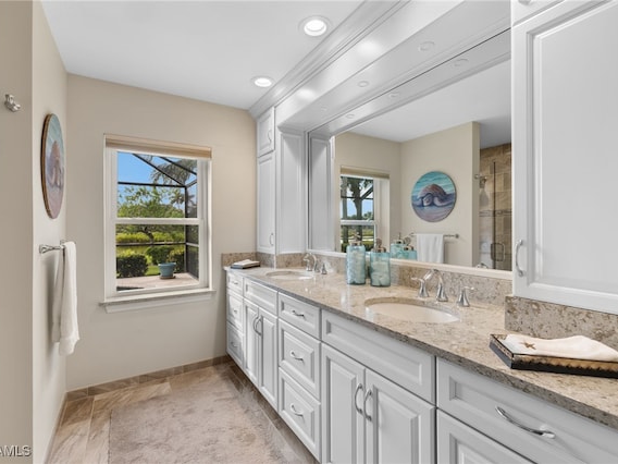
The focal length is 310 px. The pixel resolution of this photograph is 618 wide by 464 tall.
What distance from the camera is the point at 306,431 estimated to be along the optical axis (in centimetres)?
161

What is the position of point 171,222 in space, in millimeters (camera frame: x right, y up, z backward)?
(-1219, 82, -2701)

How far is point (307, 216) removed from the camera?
8.93ft

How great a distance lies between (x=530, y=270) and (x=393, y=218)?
1006 millimetres

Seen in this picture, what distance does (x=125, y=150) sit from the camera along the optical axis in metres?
2.44

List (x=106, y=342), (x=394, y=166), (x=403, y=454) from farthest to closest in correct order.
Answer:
(x=106, y=342) → (x=394, y=166) → (x=403, y=454)

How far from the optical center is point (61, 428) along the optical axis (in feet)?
6.33

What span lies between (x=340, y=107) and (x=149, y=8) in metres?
1.24

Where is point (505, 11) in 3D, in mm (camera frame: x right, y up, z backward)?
(743, 835, -1180)

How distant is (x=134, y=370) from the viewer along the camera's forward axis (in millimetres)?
2453

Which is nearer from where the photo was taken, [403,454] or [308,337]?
[403,454]

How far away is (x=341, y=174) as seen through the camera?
237 centimetres

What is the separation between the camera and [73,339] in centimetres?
171

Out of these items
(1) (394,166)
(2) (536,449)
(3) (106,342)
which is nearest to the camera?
(2) (536,449)

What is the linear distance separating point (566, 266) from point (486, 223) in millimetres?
552

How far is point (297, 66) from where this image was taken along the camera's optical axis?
2112mm

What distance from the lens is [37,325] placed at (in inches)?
57.7

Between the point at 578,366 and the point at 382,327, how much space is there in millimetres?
517

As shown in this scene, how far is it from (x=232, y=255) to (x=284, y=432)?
4.99ft

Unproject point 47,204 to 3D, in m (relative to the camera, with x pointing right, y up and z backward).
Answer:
(-1.40, 0.15, -1.62)

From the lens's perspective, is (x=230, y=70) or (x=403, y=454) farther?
(x=230, y=70)

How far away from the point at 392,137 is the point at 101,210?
2204mm

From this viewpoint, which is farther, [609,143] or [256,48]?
[256,48]
